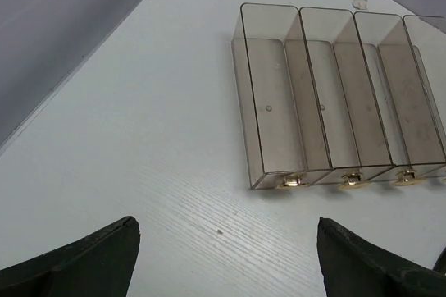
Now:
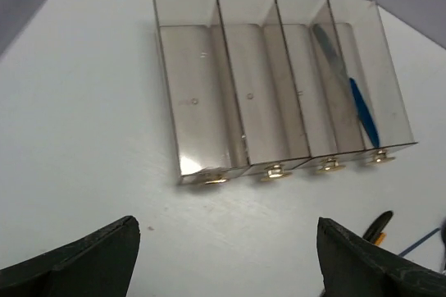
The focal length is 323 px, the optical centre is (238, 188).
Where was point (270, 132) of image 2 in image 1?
[342, 144]
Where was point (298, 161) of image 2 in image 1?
[379, 169]
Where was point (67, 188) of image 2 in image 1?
[140, 183]
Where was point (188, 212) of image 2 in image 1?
[258, 218]
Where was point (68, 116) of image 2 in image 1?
[146, 113]
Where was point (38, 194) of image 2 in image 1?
[111, 186]
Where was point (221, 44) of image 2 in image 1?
[295, 57]
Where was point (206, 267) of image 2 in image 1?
[275, 278]
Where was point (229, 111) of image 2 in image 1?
[301, 120]
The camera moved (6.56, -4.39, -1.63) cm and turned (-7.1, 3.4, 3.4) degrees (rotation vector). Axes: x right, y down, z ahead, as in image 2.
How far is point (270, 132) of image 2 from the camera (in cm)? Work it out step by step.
In image 1: (342, 144)
Lens distortion: small
With the camera's turn undone = (342, 144) rotated by (7.1, -3.4, -3.4) degrees = (320, 98)
Disparity in x = 320 − 270 = 50 px
Pixels from centre = 320 − 238 = 82 px
Depth = (focal length × move right − pixels from centre × move ahead) ÷ disparity = (323 × 6.56 − 82 × (-1.63)) ÷ 50 = (2118.88 − (-133.66)) ÷ 50 = 2252.54 ÷ 50 = 45.1 cm
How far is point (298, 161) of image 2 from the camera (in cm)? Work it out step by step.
In image 1: (379, 169)
Lens distortion: small
With the camera's turn undone = (379, 169) rotated by (7.1, -3.4, -3.4) degrees = (356, 122)
Disparity in x = 356 − 298 = 58 px
Pixels from centre = 356 − 238 = 118 px
Depth = (focal length × move right − pixels from centre × move ahead) ÷ disparity = (323 × 6.56 − 118 × (-1.63)) ÷ 58 = (2118.88 − (-192.34)) ÷ 58 = 2311.22 ÷ 58 = 39.8 cm
